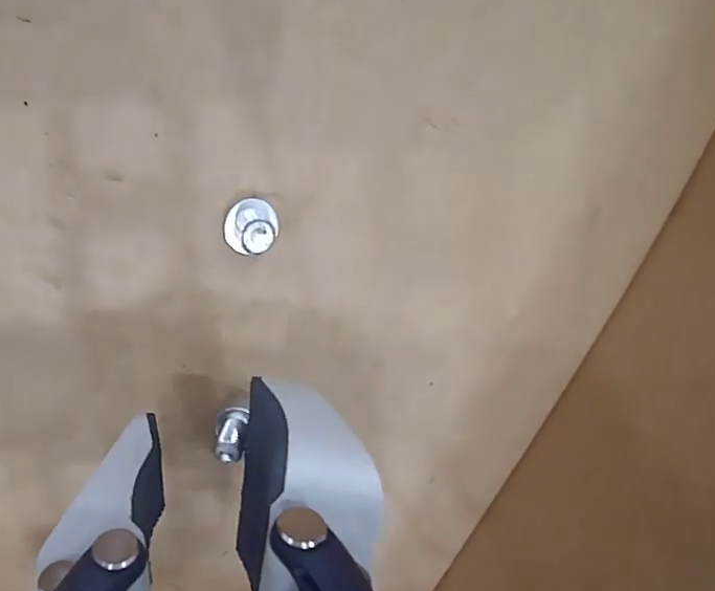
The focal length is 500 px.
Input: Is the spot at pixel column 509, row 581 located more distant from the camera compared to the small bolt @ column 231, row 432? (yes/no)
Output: Yes.
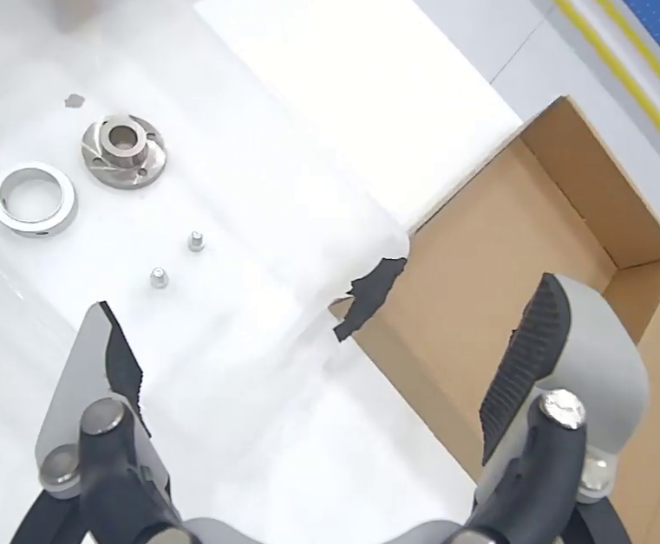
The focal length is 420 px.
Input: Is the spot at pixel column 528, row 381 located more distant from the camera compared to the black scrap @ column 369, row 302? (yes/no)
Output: No.
